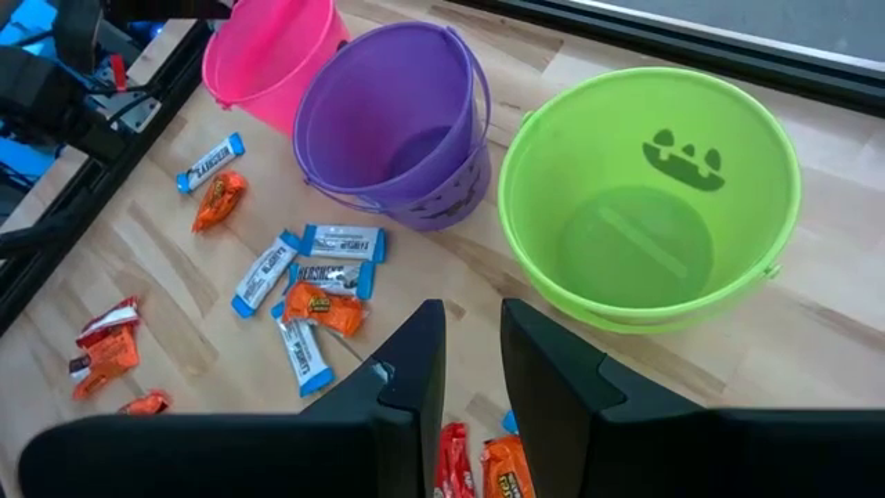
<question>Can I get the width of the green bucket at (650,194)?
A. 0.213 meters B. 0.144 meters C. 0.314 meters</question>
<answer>B.</answer>
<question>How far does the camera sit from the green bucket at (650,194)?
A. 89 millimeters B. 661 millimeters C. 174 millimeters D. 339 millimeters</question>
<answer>D.</answer>
